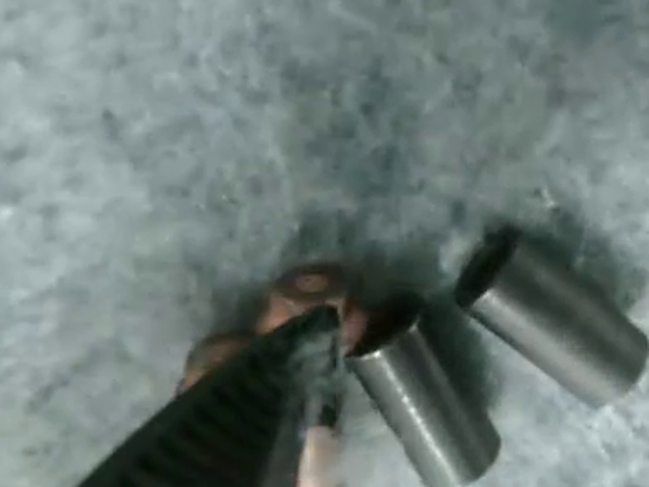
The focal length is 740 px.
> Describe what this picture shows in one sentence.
A dark ribbed gripper finger reaches over some copper-coloured pieces beside two hollow metal cylinders on a mottled grey surface.
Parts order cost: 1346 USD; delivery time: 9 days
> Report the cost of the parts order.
The parts order costs 1346 USD.
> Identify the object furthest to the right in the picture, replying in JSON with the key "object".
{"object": "hollow grey metal cylinder"}
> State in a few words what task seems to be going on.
Picking up small metal parts
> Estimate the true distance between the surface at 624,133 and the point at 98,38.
0.094 metres
